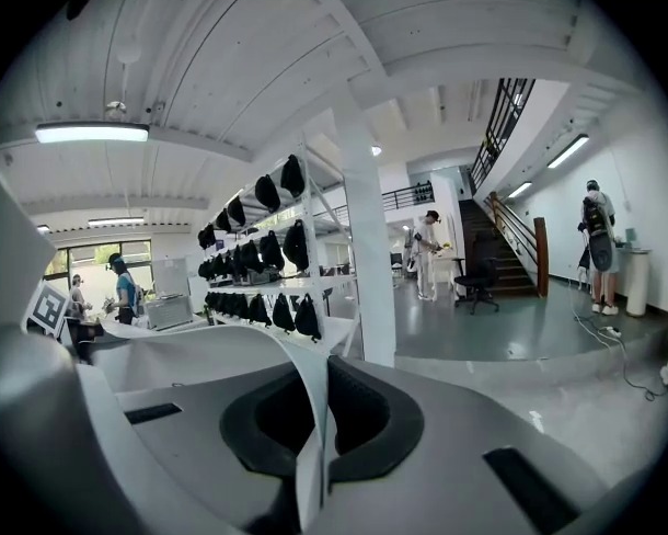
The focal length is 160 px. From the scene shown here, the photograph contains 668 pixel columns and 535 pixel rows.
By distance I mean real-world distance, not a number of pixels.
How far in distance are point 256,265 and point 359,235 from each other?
2.631 ft

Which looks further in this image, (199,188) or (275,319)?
(199,188)

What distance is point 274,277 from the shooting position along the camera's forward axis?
175.5 centimetres

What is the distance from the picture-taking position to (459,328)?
1509mm

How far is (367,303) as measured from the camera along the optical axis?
1.25 metres

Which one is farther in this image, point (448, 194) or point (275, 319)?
point (448, 194)

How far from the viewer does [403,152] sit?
223.77 inches

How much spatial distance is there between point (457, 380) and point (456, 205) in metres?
2.57

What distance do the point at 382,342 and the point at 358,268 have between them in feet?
2.05

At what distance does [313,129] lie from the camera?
1.50m

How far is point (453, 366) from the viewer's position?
3.367ft

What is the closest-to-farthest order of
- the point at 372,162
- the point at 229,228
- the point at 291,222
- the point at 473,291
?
the point at 291,222 → the point at 372,162 → the point at 229,228 → the point at 473,291

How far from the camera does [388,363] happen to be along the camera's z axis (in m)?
1.22

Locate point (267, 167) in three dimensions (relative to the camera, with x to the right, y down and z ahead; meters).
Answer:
(-0.919, -1.410, 2.052)

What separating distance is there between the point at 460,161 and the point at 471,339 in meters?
7.66

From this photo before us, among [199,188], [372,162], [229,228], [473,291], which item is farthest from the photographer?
[199,188]

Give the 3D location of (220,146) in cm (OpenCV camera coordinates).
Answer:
(-139.6, -152.1, 157.4)

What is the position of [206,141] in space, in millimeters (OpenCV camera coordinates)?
(-1496, -1504, 1412)

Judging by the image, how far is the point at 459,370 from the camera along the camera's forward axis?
39.40 inches

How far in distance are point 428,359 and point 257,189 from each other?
1.79 meters

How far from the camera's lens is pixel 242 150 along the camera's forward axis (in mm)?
1841

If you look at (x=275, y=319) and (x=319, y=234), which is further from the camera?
(x=319, y=234)

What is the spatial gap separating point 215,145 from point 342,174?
5.524ft
